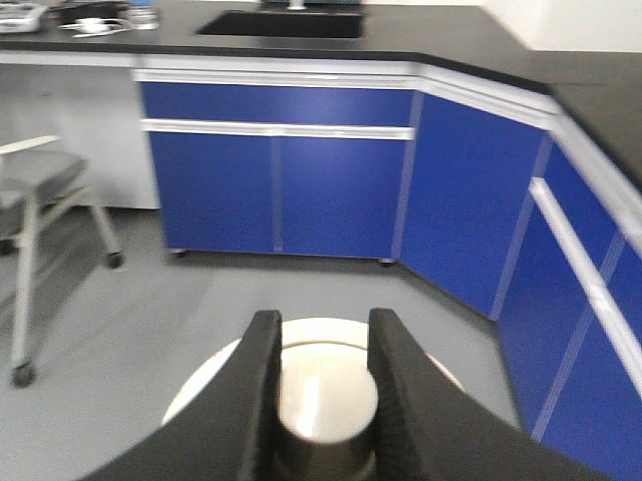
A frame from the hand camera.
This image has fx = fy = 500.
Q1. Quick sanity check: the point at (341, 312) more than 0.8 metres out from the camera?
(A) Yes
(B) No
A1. (A) Yes

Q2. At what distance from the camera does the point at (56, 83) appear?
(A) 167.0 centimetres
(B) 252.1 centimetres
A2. (A) 167.0 centimetres

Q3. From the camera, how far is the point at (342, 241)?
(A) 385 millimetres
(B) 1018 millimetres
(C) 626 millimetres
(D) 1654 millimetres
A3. (D) 1654 millimetres

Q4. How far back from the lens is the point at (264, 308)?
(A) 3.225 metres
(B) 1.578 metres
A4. (B) 1.578 metres

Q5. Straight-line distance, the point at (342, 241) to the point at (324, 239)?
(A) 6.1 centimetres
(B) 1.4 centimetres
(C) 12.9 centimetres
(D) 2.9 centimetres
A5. (A) 6.1 centimetres

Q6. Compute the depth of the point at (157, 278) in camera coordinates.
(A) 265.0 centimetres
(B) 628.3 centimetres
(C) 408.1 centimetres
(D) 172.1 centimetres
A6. (D) 172.1 centimetres

